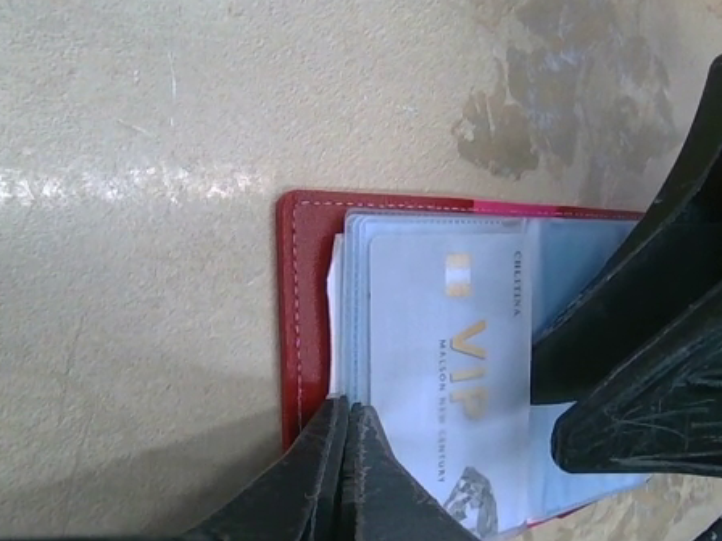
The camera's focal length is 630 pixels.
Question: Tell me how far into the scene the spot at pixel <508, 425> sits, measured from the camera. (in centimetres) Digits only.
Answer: 17.5

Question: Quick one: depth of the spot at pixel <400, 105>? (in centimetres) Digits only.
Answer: 16.6

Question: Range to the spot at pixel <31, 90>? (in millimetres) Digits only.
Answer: 114

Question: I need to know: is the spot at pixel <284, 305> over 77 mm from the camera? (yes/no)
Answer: Yes.

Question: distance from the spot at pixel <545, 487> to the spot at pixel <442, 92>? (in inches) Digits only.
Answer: 4.8

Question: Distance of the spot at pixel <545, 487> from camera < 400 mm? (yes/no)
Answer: Yes.

